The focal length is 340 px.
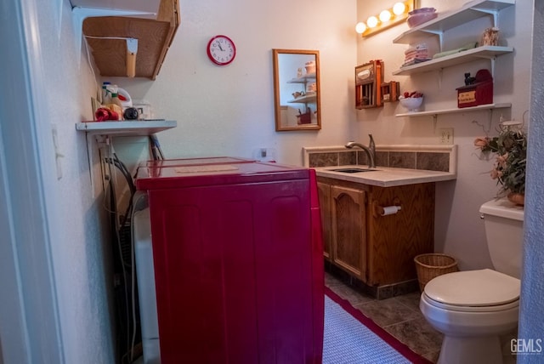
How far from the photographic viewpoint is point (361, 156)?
10.6ft

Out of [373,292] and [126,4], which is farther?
[373,292]

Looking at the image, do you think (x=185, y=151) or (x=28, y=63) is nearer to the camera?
(x=28, y=63)

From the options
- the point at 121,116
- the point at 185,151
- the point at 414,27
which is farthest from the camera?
the point at 185,151

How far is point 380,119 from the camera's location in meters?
2.96

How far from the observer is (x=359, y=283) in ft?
8.27

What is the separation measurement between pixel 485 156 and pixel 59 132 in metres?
2.20

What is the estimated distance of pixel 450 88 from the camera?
2.30 metres

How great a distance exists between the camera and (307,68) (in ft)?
9.89

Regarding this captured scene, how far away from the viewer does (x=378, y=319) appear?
2119mm

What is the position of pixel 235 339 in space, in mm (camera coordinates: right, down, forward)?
(-119, 519, 1127)

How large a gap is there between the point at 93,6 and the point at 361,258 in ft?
6.73

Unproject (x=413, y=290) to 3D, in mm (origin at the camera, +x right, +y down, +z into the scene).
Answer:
(1012, 775, 2449)

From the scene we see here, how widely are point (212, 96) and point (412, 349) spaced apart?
223cm

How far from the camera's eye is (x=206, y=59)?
8.99ft

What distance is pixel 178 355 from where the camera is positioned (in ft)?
3.58

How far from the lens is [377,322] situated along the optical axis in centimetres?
208

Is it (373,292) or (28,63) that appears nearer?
(28,63)

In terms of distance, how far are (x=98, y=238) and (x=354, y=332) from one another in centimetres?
148

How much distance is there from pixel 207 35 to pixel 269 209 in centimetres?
208

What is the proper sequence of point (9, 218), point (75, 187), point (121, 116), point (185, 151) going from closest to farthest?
1. point (9, 218)
2. point (75, 187)
3. point (121, 116)
4. point (185, 151)

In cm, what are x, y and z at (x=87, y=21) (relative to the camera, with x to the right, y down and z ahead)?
(-70, -61, 130)

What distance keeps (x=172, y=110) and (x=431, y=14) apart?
6.42ft
